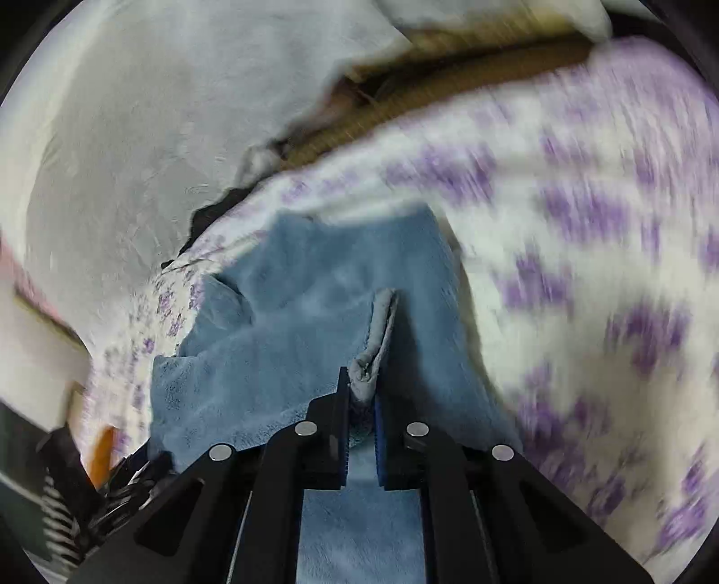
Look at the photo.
1. is the bedspread at pixel (584,225) further away than 30 cm from cam
Return JSON.
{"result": false}
2. Who's farther from the camera here, the spot at (183,110) or the spot at (170,444)? Return JSON.
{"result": "spot at (183,110)"}
3. Camera-to-spot at (509,285) range (cm)? Return JSON.
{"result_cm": 14.0}
4. For this image, is the camera closer to the spot at (274,377) or not, when compared with the spot at (158,164)? Return JSON.
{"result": true}
5. Straight-line distance, the bedspread at pixel (584,225) to the spot at (158,164) (cm)? Return JSON.
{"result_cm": 68.9}
